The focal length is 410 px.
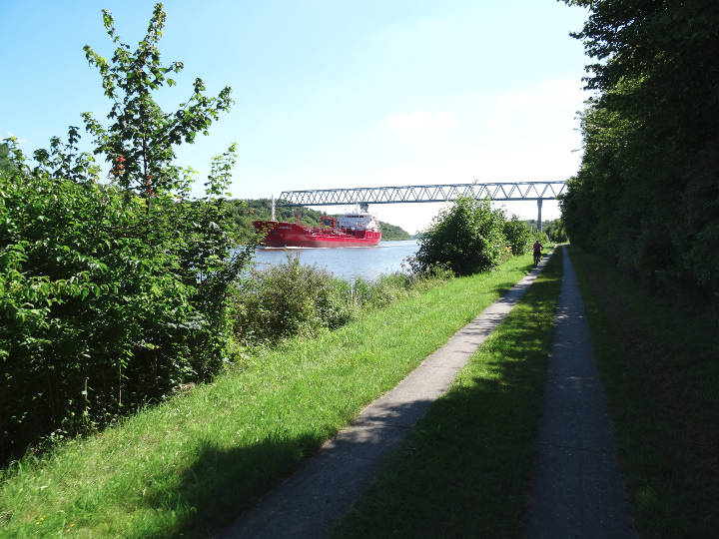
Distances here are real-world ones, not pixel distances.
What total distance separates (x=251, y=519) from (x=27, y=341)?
2654 millimetres

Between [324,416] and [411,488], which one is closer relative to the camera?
[411,488]

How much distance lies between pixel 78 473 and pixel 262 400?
2.08 meters

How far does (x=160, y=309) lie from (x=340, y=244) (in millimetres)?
72044

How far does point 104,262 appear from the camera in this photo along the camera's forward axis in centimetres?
456

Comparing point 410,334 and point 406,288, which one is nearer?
point 410,334

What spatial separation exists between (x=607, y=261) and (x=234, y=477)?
26.6m

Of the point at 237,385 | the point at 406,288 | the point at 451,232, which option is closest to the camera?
the point at 237,385

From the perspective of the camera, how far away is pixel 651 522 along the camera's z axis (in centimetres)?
306

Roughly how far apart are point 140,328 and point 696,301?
1085 centimetres

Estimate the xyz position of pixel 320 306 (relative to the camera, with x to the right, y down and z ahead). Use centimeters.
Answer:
(-111, 106, 1145)

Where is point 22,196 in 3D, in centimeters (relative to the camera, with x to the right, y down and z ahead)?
(-353, -77, 425)

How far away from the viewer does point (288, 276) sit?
33.7 feet

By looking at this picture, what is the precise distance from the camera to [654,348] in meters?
7.30

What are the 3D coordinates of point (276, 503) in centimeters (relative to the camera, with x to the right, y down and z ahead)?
(-69, 195, 338)

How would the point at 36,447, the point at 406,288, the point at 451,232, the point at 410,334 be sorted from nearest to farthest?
the point at 36,447 < the point at 410,334 < the point at 406,288 < the point at 451,232

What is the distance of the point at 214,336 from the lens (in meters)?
6.73

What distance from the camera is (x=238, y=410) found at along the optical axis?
16.7 feet

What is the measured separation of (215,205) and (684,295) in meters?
10.4

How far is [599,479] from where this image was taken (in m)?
3.67

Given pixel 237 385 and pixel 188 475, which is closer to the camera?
pixel 188 475

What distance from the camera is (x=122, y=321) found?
184 inches

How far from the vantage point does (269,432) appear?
440cm
